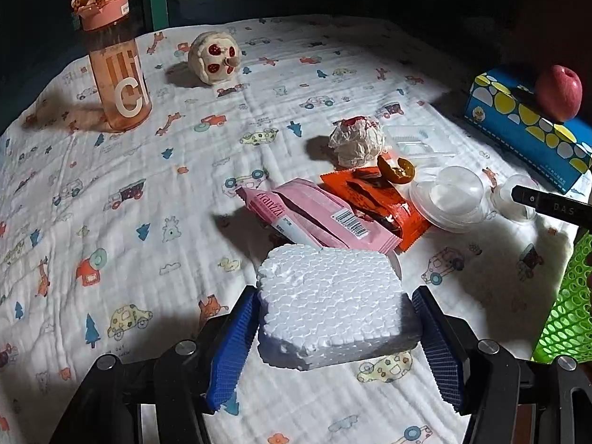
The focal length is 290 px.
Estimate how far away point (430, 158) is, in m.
0.354
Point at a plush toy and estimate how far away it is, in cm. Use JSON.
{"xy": [212, 54], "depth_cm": 35.3}
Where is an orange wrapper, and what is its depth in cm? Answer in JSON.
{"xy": [364, 188], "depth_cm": 26.9}
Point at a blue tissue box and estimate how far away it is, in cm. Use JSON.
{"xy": [501, 108], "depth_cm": 35.8}
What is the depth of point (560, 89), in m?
0.283
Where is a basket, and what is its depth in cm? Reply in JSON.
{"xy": [570, 332], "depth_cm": 30.8}
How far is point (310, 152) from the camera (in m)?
0.330
